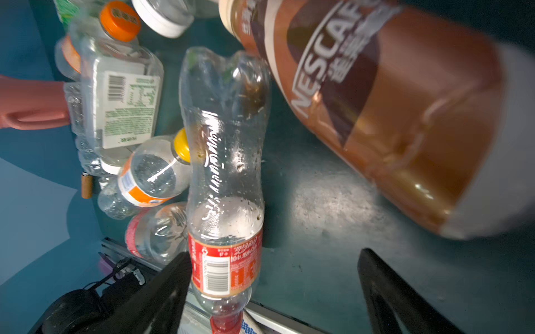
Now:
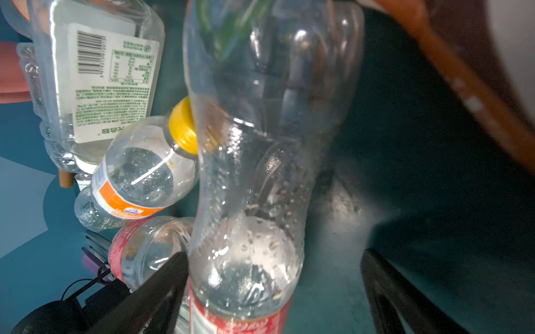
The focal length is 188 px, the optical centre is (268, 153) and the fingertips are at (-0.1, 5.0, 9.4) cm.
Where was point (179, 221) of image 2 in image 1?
[176, 204]
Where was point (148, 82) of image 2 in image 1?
[153, 104]
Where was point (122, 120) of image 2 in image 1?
[135, 132]
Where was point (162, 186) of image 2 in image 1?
[168, 182]
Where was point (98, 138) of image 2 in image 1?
[118, 145]
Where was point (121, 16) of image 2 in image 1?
[135, 62]
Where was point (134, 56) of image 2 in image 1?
[143, 87]
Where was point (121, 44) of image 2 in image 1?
[135, 80]
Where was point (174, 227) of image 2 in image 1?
[173, 208]
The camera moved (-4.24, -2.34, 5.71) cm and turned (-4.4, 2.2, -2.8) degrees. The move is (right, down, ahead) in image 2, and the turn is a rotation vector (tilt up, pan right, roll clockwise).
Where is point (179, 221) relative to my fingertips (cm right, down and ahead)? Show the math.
Match in image 1: (176, 204)
Lens distortion: small
Corrected for the turn = (176, 204) rotated by (4.4, -2.2, 2.8) degrees = (166, 185)
Shift in y = 185 - 221 = -36 px
Pixels from centre = 185 - 153 = 32 px
Depth = (focal length · move down - pixels from centre · move ahead) / shift = (188 · (-2.34) - 32 · 5.71) / (-36) = (-439.92 - 182.72) / (-36) = -622.64 / (-36) = 17.3 cm
Right of the camera ≈ -8.2 cm
Down from the camera ≈ 5.9 cm
From the fingertips = (right, down, depth) - fingertips = (-8.2, 5.9, 17.3) - (-0.1, 5.0, 9.4) = (-8.1, 0.9, 7.9) cm
Between the fingers? no
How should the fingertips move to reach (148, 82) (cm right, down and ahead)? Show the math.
Match in image 1: (153, 104)
Lens distortion: small
Corrected for the turn = (153, 104) rotated by (4.4, -2.2, 2.8) degrees = (143, 81)
Shift in x = 143 - 148 = -5 px, too small to triangulate
Estimated depth ≈ 16.2 cm
Right of the camera ≈ -10.3 cm
Down from the camera ≈ -5.7 cm
From the fingertips = (right, down, depth) - fingertips = (-10.3, -5.7, 16.2) - (-0.1, 5.0, 9.4) = (-10.2, -10.7, 6.8) cm
Between the fingers? no
